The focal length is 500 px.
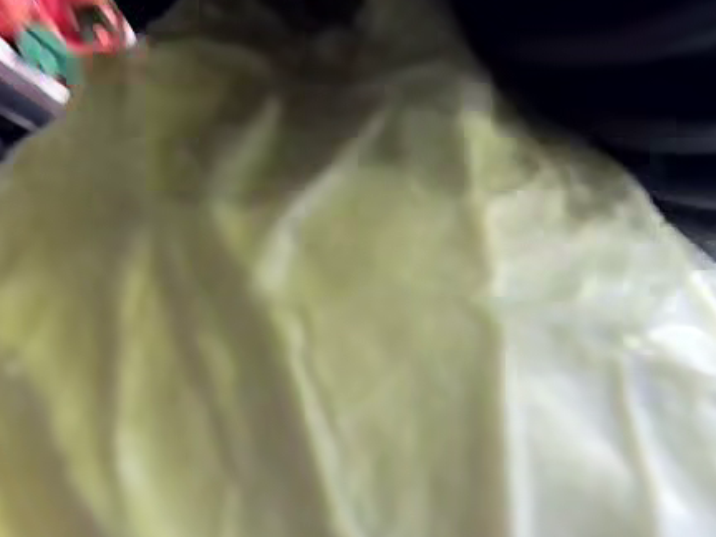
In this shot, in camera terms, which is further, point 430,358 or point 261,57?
point 261,57

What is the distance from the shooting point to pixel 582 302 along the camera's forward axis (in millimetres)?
64

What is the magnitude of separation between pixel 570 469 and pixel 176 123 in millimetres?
68

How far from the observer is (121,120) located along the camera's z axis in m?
0.077

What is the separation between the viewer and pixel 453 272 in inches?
2.39

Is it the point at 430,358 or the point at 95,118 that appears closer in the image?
the point at 430,358

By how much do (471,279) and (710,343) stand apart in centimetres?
3.8

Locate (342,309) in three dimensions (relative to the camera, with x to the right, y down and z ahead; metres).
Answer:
(-0.002, 0.005, 0.059)

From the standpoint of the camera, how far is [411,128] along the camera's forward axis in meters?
0.069

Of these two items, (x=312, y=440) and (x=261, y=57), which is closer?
(x=312, y=440)

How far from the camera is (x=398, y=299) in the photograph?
0.060 meters

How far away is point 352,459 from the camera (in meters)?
0.057

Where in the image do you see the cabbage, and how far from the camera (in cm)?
[380, 421], 5.5 cm

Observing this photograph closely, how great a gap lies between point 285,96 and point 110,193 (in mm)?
27

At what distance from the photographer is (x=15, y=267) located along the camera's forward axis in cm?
6.7

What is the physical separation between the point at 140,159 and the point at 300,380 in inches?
1.57

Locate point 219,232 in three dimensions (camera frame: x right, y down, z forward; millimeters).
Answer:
(-16, -4, 63)

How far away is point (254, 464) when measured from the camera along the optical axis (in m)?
0.056
